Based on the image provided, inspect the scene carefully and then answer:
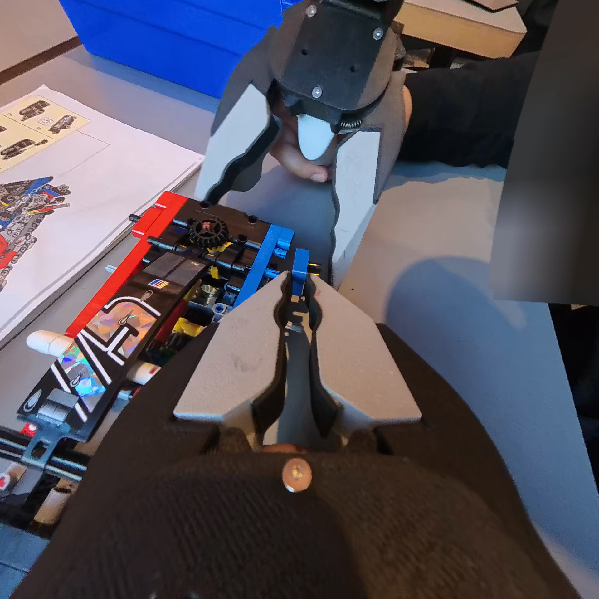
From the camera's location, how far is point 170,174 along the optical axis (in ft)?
0.76

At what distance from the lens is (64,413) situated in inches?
3.14

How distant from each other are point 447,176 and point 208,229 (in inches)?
11.27

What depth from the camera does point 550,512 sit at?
14.5 centimetres

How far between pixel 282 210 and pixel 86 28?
1.103 feet

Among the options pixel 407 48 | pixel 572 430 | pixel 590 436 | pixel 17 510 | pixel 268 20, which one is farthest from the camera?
pixel 407 48

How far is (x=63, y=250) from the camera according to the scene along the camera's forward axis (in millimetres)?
181

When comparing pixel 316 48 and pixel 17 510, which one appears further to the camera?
pixel 316 48

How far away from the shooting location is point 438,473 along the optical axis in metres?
0.05

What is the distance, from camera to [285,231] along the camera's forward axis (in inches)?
6.30

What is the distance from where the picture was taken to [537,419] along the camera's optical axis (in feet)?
0.56

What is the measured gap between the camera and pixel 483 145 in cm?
27.5

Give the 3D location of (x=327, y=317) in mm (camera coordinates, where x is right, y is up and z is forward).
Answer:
(11, -7, 98)

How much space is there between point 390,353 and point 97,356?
0.10m

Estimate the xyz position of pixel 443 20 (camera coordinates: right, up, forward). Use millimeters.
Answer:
(213, 411, 370)

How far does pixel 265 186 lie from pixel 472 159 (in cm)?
24.5

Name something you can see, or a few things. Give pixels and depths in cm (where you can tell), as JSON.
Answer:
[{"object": "red rail", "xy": [129, 272]}, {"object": "lego model", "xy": [181, 279], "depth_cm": 11.5}, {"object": "grey table", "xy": [437, 340], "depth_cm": 18.9}, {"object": "short blue beam", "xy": [299, 267], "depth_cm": 13.7}, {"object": "blue bin", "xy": [175, 42], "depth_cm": 27.0}]
